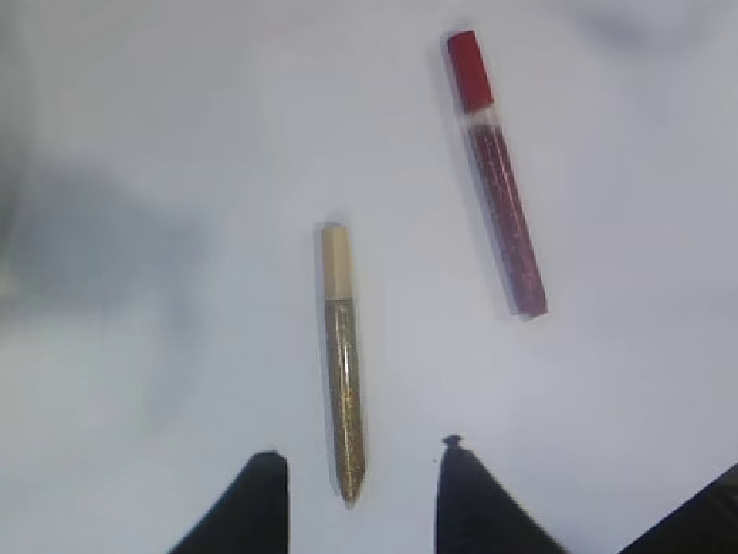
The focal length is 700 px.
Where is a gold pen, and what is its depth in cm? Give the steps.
Location: (335, 235)
Edge pixels: (333, 226), (353, 503)
Size in the image = sqrt((353 - 333)^2 + (503 - 226)^2) = 278 px
True size: about 12.7 cm
Depth = focal length * true size / size in the image = 700 * 12.7 / 278 = 32.0 cm
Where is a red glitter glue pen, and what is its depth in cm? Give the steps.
Location: (483, 124)
Edge pixels: (459, 33), (533, 316)
Size in the image = sqrt((533 - 459)^2 + (316 - 33)^2) = 293 px
True size: about 12.9 cm
Depth = focal length * true size / size in the image = 700 * 12.9 / 293 = 30.8 cm
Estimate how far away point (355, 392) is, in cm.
31.8
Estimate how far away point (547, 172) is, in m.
0.323
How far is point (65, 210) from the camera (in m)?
0.307
